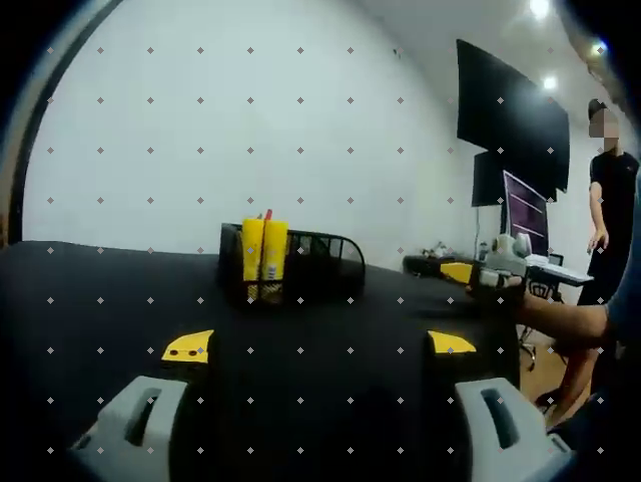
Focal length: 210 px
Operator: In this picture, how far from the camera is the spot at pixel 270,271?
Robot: 26.9cm
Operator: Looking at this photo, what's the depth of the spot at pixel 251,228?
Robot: 25.9cm
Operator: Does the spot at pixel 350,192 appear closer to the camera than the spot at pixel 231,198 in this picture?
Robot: no
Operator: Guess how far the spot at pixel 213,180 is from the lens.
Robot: 53.6cm
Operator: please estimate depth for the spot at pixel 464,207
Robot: 193.0cm
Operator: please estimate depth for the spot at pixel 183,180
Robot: 47.3cm
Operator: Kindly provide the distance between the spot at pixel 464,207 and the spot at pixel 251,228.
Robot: 234.8cm
